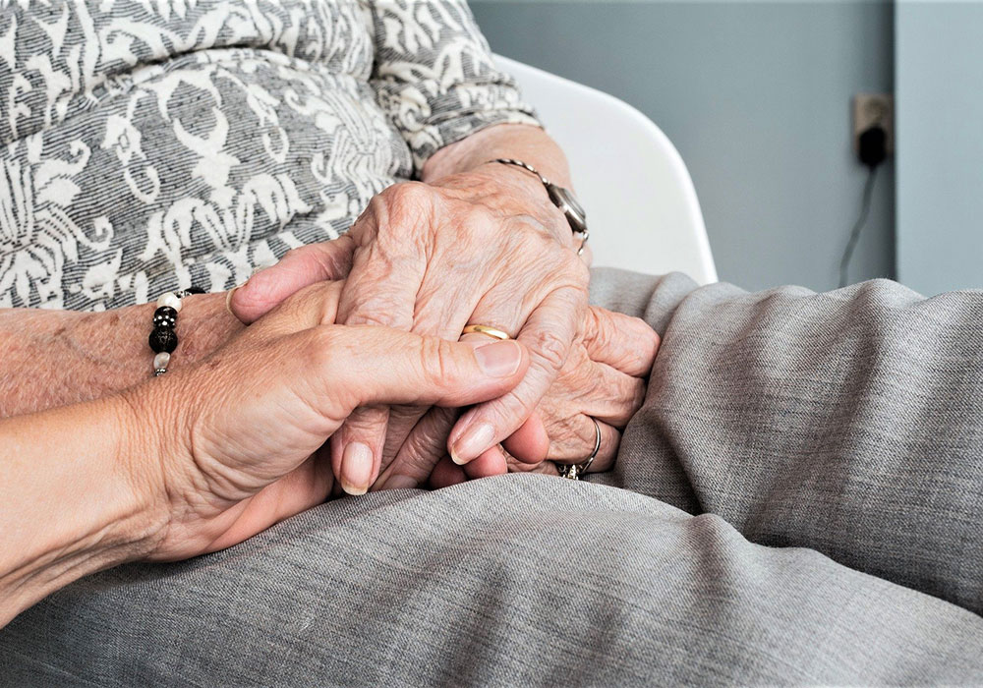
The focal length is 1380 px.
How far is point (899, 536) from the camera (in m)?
0.462
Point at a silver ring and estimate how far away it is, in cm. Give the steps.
Pixel: (586, 462)
Endpoints: (569, 478), (600, 424)
Size in pixels = √((600 - 569)² + (478 - 424)²) = 62 px
True size ≈ 2.6 cm
Depth = focal length · true size / size in pixels = 1380 · 2.6 / 62 = 57.9 cm
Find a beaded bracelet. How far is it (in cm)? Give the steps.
Pixel: (167, 327)
Endpoints: (153, 375), (177, 291)
Size in pixels = √((177 - 153)² + (375 - 291)²) = 87 px
True size ≈ 3.4 cm
Depth = focal length · true size / size in pixels = 1380 · 3.4 / 87 = 53.9 cm
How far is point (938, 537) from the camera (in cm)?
45.6
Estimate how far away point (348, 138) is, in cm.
65.5
